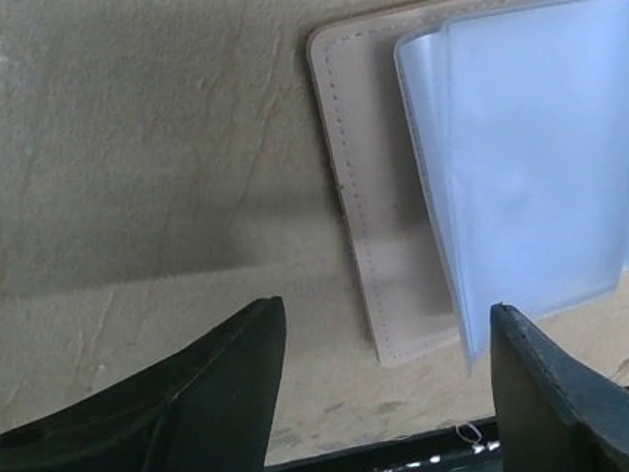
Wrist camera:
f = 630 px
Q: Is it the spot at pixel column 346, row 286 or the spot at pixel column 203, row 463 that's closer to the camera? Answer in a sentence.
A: In this photo, of the spot at pixel column 346, row 286 and the spot at pixel column 203, row 463, the one closer to the camera is the spot at pixel column 203, row 463.
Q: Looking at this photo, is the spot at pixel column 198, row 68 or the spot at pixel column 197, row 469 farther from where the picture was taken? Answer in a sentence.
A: Of the spot at pixel column 198, row 68 and the spot at pixel column 197, row 469, the more distant from the viewpoint is the spot at pixel column 198, row 68.
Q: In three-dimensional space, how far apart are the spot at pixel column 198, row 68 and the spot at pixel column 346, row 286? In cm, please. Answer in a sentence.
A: The distance from the spot at pixel column 198, row 68 to the spot at pixel column 346, row 286 is 7.4 centimetres.
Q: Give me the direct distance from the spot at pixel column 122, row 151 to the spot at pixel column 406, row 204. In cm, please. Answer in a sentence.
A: The actual distance between the spot at pixel column 122, row 151 and the spot at pixel column 406, row 204 is close to 6.8 centimetres.
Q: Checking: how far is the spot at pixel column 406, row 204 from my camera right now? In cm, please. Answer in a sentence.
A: The range from the camera to the spot at pixel column 406, row 204 is 16.2 centimetres.
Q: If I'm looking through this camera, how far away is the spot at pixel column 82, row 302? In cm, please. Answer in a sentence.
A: The range from the camera to the spot at pixel column 82, row 302 is 16.3 centimetres.
